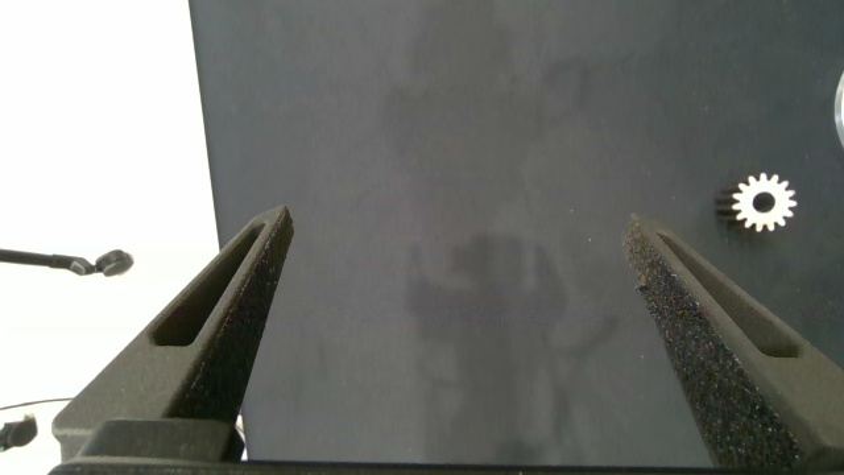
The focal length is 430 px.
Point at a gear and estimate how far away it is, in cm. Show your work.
Pixel: (762, 203)
Edge pixels: (757, 179), (770, 229)
Apparent size = √((770 - 757)² + (229 - 179)²) = 52 px
True size ≈ 3.8 cm
Distance from the camera = focal length × true size / apparent size = 430 × 3.8 / 52 = 31.4 cm
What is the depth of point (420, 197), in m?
0.379
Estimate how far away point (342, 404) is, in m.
0.397
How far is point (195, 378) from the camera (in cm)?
7.2
